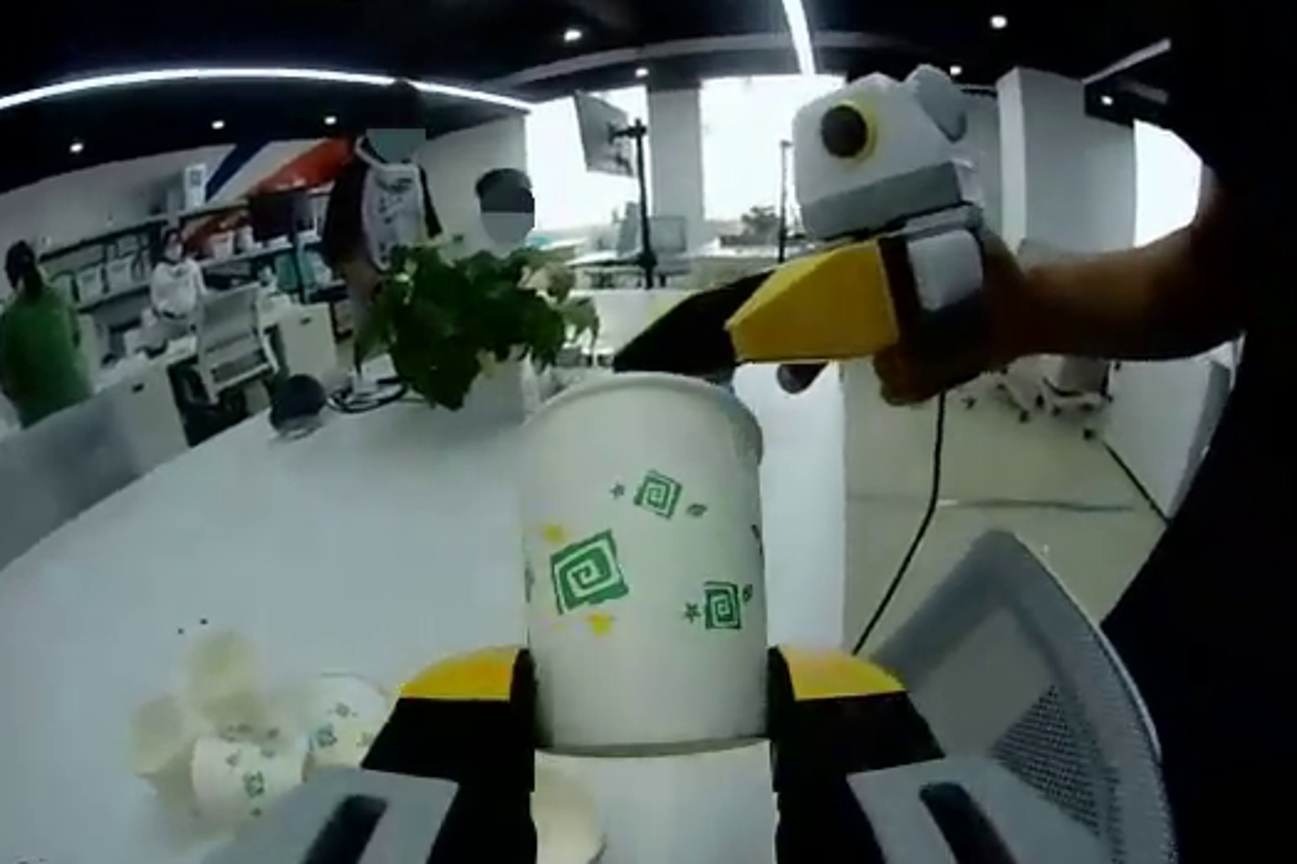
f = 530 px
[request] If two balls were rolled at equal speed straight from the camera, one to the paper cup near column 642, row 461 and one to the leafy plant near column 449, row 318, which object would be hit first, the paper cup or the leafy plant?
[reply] The paper cup.
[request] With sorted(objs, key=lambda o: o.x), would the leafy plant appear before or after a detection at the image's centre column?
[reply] Before.
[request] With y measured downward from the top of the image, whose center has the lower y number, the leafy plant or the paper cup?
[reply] The leafy plant.
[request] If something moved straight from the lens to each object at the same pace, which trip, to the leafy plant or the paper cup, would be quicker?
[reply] The paper cup.
